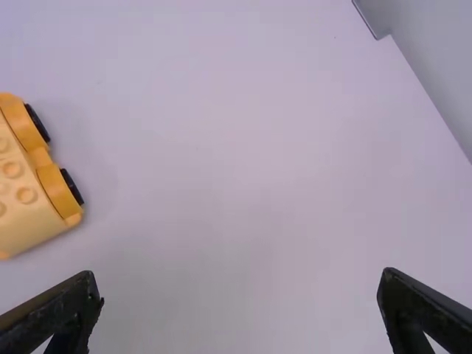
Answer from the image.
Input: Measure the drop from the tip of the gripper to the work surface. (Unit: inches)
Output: The tips are 5.1 in up.
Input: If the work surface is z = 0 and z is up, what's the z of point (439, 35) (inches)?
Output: Its height is 1.2 in.
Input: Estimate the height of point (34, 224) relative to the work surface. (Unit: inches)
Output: It's 1.2 in up.
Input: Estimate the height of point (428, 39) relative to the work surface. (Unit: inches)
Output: Its height is 0.8 in.
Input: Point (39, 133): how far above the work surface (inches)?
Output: Its height is 0.9 in.
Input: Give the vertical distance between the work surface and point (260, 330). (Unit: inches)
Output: Its height is 0.0 in.
